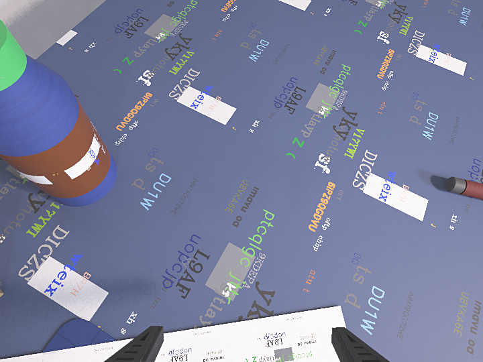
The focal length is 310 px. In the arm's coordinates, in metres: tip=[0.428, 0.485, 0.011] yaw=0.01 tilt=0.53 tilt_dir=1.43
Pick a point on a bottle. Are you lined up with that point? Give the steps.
Bottle: pixel (49, 131)
Spot straight below the gripper: (238, 332)
Offset right in the image ≈ -0.089 m
Offset up in the image ≈ 0.081 m
Image right, in the arm's axes = (cos(yaw), sin(yaw)) = (cos(0.01), sin(0.01)) = (1.000, 0.010)
Image up, in the arm's axes = (-sin(yaw), cos(yaw)) = (-0.010, 1.000)
Move = offset right × image right + offset up × image up = -0.089 × (1.000, 0.010) + 0.081 × (-0.010, 1.000) = (-0.090, 0.080) m
New position = tip + move = (0.428, 0.485) + (-0.090, 0.080) = (0.338, 0.565) m
Distance to move = √((-0.090)² + 0.080²) = 0.120 m
Lined up (within 0.02 m)? 0.120 ≥ 0.02, so no
